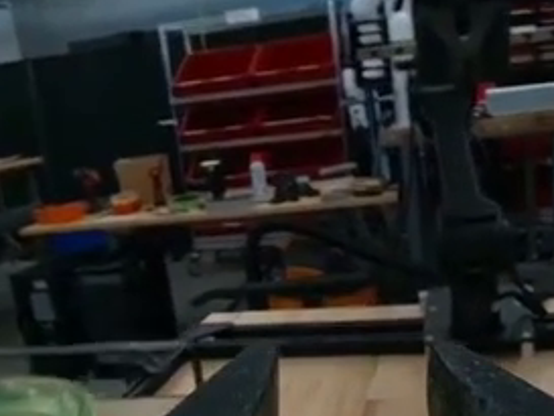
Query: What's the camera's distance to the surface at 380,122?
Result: I'd estimate 3037 mm.
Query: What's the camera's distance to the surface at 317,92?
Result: I'd estimate 4054 mm.
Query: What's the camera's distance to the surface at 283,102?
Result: I'd estimate 4127 mm.
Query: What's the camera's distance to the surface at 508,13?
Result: I'd estimate 523 mm.
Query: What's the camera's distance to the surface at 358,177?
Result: I'd estimate 3539 mm.
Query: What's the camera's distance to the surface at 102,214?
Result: I'd estimate 3451 mm.
